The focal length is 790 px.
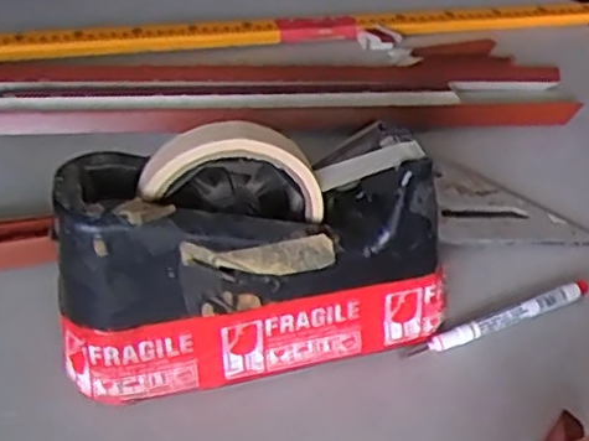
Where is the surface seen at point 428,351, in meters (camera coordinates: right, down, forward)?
(0.075, 0.073, 0.440)

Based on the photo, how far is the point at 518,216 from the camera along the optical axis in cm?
53.2

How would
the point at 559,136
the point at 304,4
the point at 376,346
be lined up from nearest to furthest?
1. the point at 376,346
2. the point at 559,136
3. the point at 304,4

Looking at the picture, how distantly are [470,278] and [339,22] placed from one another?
1.101ft

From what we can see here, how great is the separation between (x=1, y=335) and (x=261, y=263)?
6.30 inches

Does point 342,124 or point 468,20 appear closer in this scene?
point 342,124

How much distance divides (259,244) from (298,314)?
0.162 feet

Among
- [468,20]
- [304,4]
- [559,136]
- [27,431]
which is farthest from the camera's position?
[304,4]

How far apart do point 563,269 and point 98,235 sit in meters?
0.30

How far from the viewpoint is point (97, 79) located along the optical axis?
0.65m

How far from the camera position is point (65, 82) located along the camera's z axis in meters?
0.64

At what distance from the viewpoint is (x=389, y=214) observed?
395mm

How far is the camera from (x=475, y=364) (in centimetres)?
43.9

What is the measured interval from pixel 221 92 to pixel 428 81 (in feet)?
0.56

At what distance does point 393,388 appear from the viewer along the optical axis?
42.5 centimetres

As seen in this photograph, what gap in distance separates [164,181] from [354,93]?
0.29 meters

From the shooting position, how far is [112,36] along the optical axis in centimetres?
69.7

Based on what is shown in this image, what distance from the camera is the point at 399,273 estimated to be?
413 millimetres

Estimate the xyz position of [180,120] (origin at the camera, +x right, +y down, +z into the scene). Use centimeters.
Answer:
(-8.8, -7.7, 61.3)

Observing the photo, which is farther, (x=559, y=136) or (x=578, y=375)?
(x=559, y=136)

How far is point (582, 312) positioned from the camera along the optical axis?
470 millimetres

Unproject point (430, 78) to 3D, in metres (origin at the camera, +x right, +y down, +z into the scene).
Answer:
(0.114, -0.119, 0.658)
